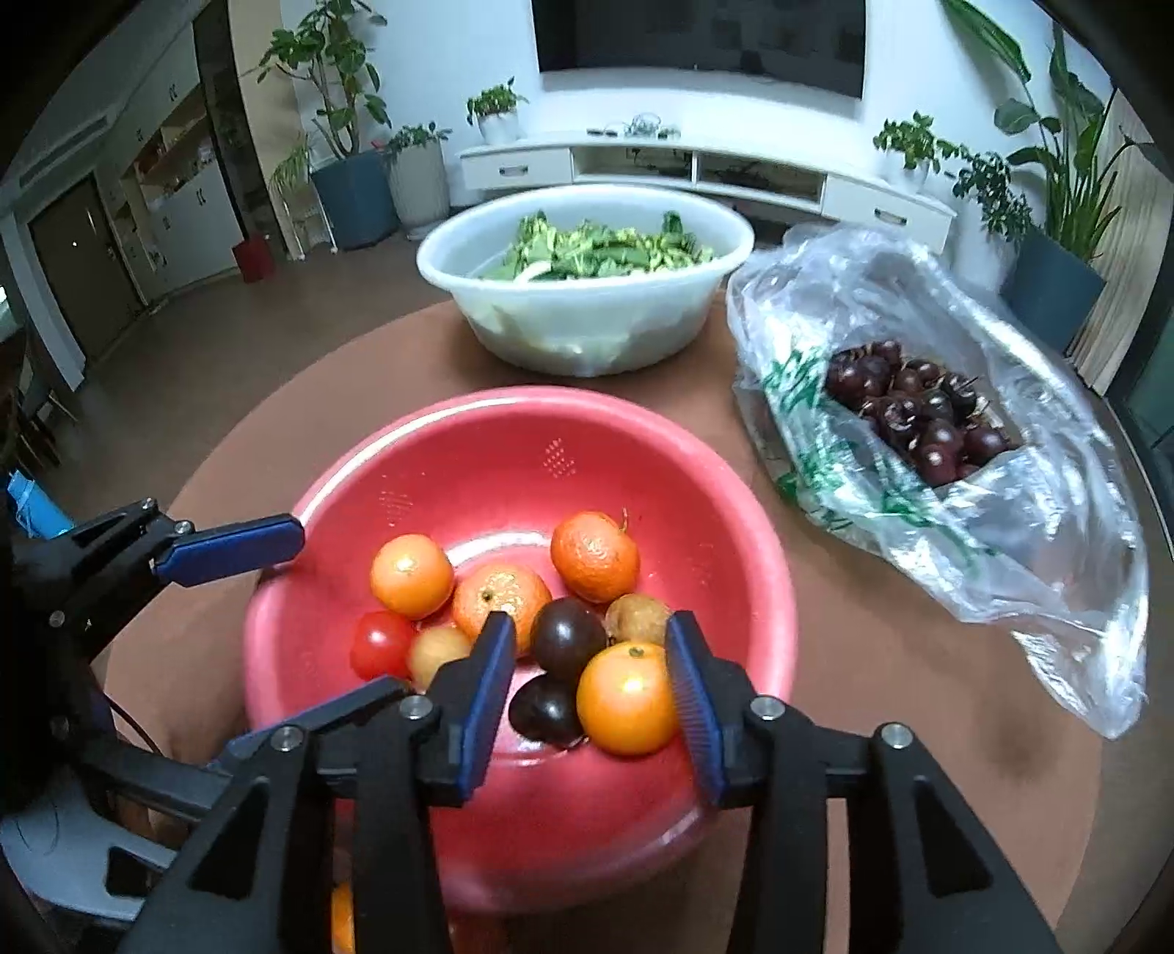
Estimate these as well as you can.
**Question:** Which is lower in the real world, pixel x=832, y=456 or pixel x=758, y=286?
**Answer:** Pixel x=832, y=456

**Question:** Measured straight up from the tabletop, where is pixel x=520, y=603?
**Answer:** Roughly 32 millimeters

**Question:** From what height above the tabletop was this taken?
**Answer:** Roughly 182 millimeters

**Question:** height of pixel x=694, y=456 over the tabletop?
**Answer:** Roughly 56 millimeters

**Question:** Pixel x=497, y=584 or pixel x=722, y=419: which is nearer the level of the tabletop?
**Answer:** Pixel x=722, y=419

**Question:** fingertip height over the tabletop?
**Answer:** Roughly 56 millimeters

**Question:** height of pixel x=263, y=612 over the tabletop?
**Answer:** Roughly 57 millimeters

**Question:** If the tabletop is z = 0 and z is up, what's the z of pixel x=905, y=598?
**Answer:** Roughly 0 millimeters

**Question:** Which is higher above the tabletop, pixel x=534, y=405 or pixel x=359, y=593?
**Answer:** Pixel x=534, y=405

